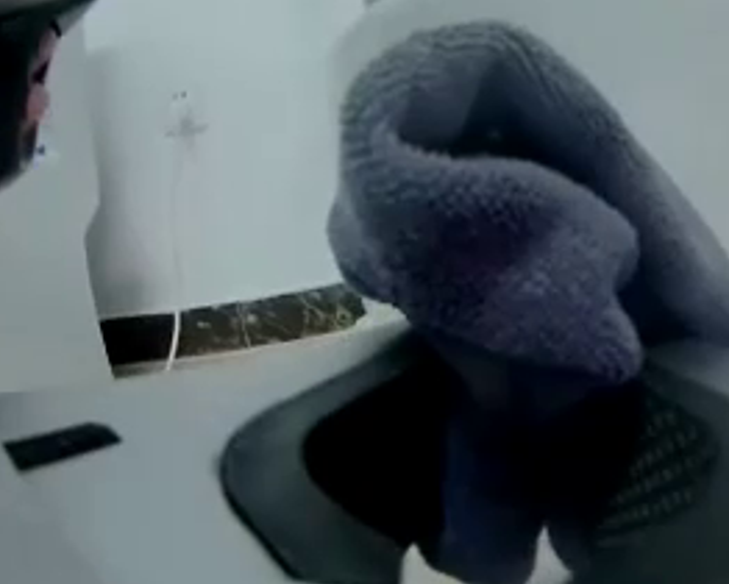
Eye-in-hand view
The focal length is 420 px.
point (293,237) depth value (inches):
31.1
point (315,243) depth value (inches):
31.2
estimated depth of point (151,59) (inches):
27.5
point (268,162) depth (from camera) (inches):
29.5
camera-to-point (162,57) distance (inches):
27.4
